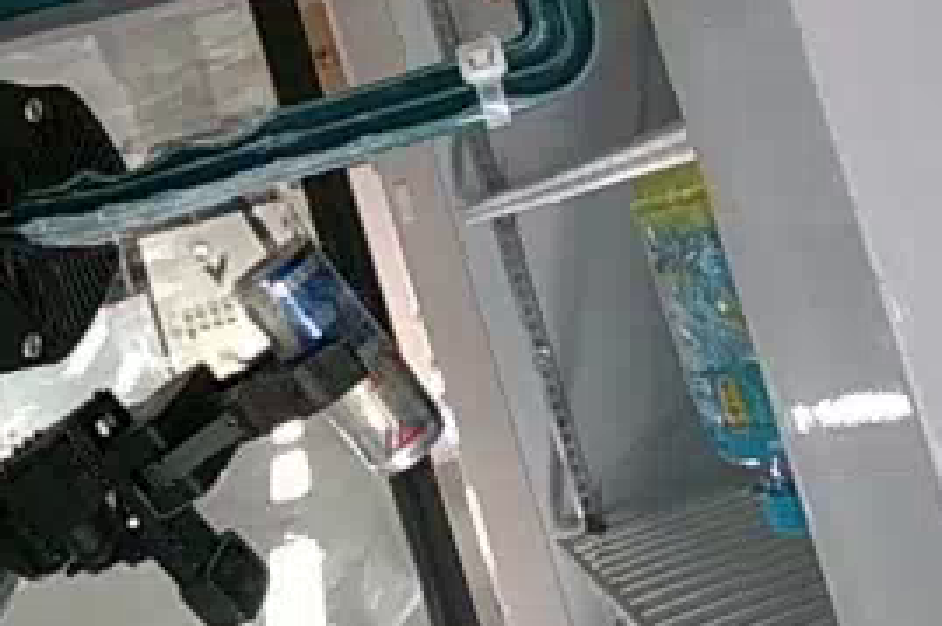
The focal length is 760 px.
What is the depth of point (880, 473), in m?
0.143
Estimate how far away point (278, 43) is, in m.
0.660
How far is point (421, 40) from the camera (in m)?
0.661
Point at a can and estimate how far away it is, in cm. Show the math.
Position in the image: (299, 302)
Opposite edges: (266, 261), (420, 456)
Apparent span = √((420 - 266)² + (456 - 261)²) = 248 px
True span ≈ 13.6 cm
Distance from the camera = focal length × true span / apparent span = 760 × 13.6 / 248 = 41.7 cm
